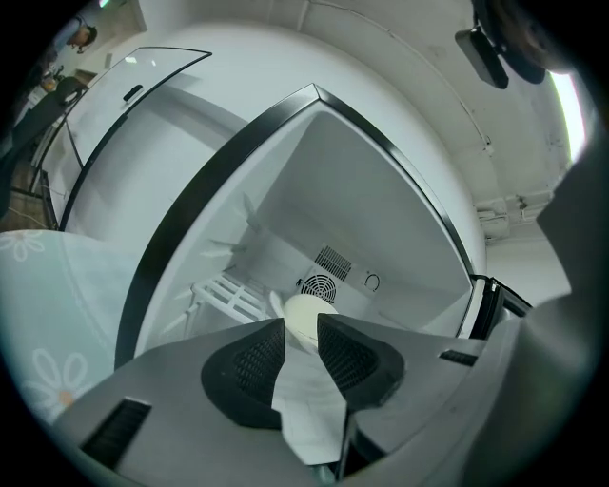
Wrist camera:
Need the closer of point [308, 238] and point [409, 223] to the camera.
Options: point [409, 223] | point [308, 238]
point [409, 223]

Let me know whether point [417, 260] is farther from the camera than 53 cm.
Options: No | Yes
No

If you measured straight from point [308, 238] to point [417, 260] with a ruler, what would you get?
Options: 34.7 cm | 21.3 cm | 56.5 cm | 13.0 cm
21.3 cm

How much farther off is point [220, 146] than point [289, 376]?
Options: 16.9 cm | 34.4 cm
34.4 cm

What's the camera-distance offset of point [323, 257] beyond point [257, 120]?
Options: 16.0 cm | 7.9 cm | 22.8 cm | 11.3 cm
22.8 cm

How much is the distance from point [289, 376] to point [220, 146]?
Options: 1051.9 cm | 482.8 cm | 221.6 cm | 101.7 cm
101.7 cm

I'm wondering how far point [257, 120] is from point [409, 223].
Options: 19.6 cm | 6.7 cm | 11.4 cm | 3.9 cm
19.6 cm

